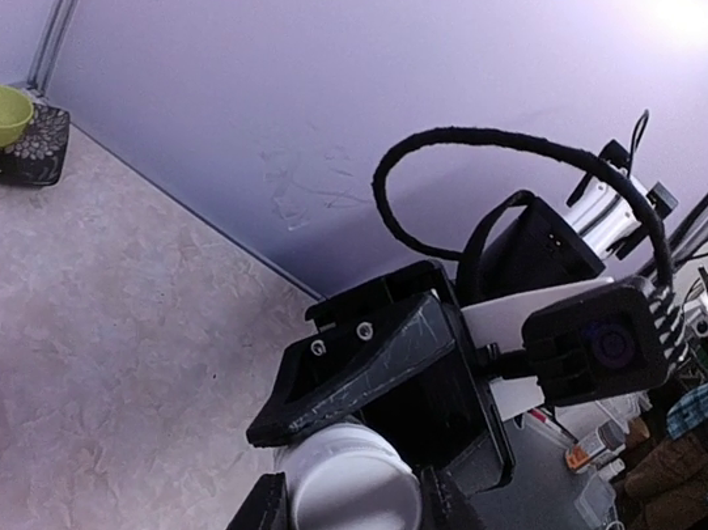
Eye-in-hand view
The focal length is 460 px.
distance from camera to the spot at pixel (x=83, y=87)?
A. 45.7 inches
B. 80.4 inches
C. 141.5 inches
D. 26.0 inches
D. 26.0 inches
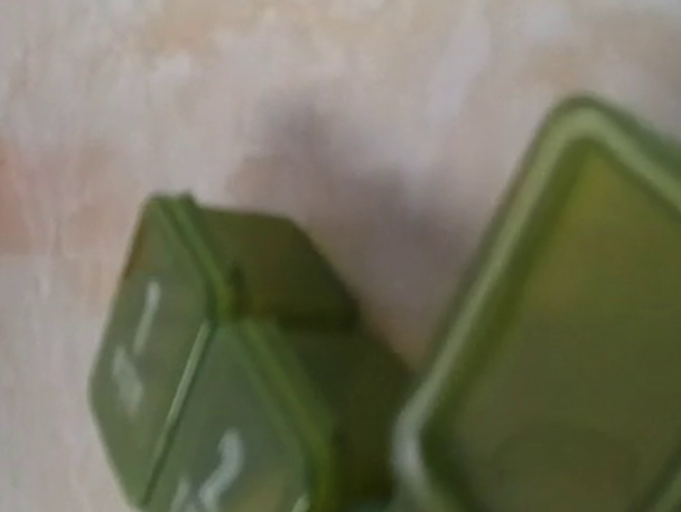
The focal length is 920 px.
distance from camera to the spot at pixel (x=253, y=293)?
A. 4.4 inches
B. 2.7 inches
C. 7.1 inches
A. 4.4 inches
